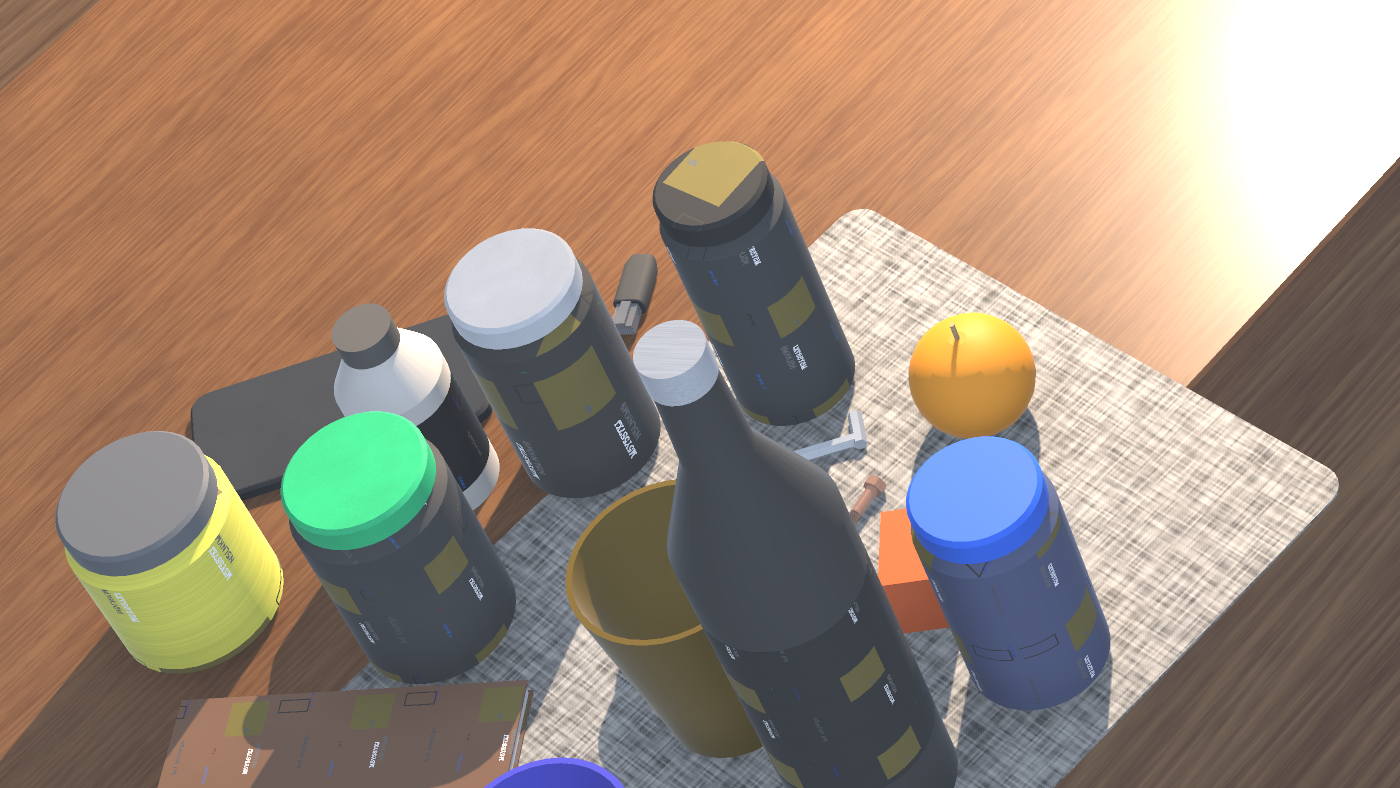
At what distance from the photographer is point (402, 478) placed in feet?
5.956

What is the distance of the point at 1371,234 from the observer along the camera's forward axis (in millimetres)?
1928

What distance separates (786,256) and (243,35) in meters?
0.513

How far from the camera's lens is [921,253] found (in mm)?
1975

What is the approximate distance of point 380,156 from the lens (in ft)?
7.039

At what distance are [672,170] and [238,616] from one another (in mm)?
307

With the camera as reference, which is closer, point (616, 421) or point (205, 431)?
point (616, 421)

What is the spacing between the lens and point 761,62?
210.1cm

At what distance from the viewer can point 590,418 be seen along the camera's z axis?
1.894m

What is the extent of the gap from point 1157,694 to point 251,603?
916 mm

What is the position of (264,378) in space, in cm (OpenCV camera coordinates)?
(-22.4, -0.8, 205.1)

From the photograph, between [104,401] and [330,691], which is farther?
[104,401]

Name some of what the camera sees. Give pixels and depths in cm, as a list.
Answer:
- jar (168, 552): 188.3 cm

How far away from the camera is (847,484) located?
1.894 metres

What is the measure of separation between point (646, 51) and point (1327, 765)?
76.5 centimetres

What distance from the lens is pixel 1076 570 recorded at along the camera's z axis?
173.1 cm

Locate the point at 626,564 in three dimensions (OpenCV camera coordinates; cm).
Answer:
(-3.3, 7.7, 180.0)

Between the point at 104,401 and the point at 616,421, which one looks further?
the point at 104,401
